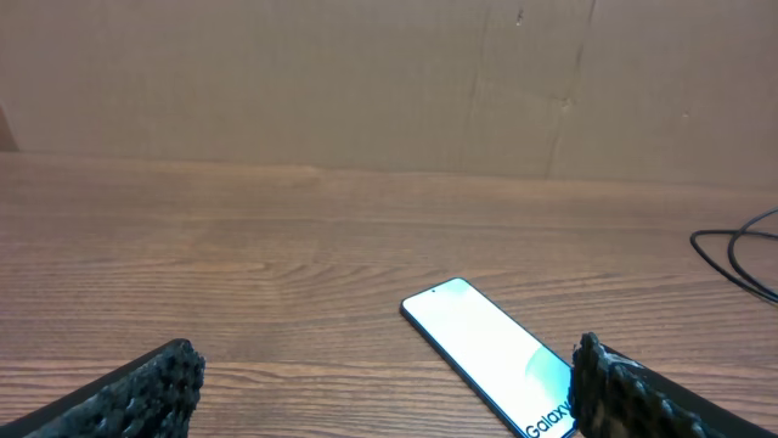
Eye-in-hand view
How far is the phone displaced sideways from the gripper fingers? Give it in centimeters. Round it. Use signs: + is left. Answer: -9
